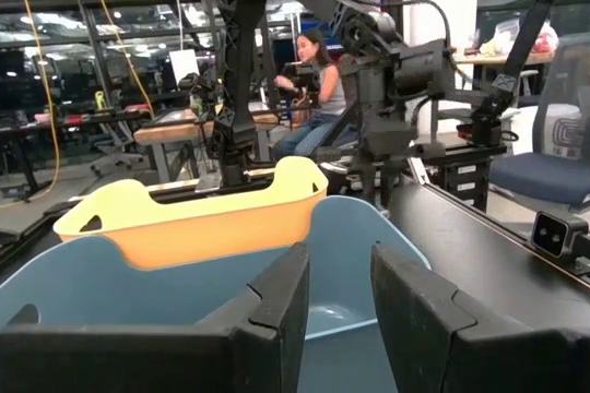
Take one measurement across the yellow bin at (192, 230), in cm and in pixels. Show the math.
Actual span ≈ 24.4 cm
Edges: (59, 235), (322, 198)
Apparent span = sqrt((322 - 59)^2 + (235 - 198)^2) = 266 px
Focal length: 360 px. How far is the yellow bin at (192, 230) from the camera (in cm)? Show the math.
Distance = focal length * actual span / apparent span = 360 * 24.4 / 266 = 33.0 cm
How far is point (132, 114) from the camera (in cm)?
347.9
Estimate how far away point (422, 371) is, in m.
0.07
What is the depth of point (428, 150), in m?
0.91
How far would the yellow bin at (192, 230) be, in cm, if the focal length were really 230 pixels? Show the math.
Distance = focal length * actual span / apparent span = 230 * 24.4 / 266 = 21.1 cm
